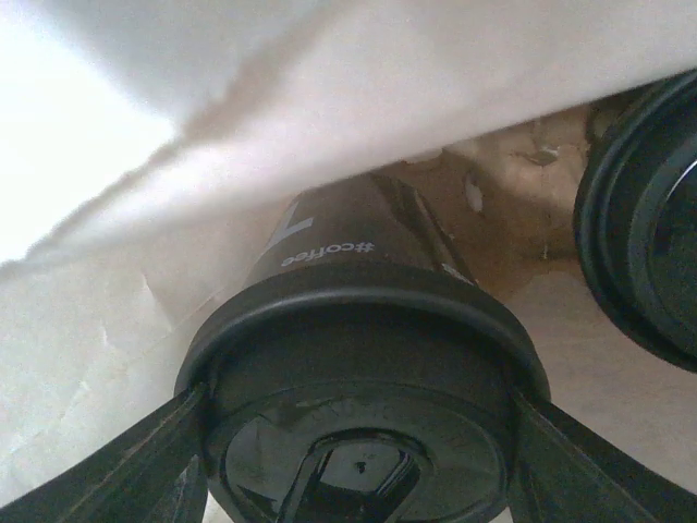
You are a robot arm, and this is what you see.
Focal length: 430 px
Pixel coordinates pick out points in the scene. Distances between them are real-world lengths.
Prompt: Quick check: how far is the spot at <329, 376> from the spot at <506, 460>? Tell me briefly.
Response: Roughly 41 millimetres in a straight line.

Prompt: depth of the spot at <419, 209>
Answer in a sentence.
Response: The depth is 137 millimetres.

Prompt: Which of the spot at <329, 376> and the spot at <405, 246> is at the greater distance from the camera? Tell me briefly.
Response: the spot at <405, 246>

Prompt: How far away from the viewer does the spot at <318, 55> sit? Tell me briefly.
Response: Close to 153 millimetres.

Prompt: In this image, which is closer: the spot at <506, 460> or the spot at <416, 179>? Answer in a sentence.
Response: The closer one is the spot at <506, 460>.

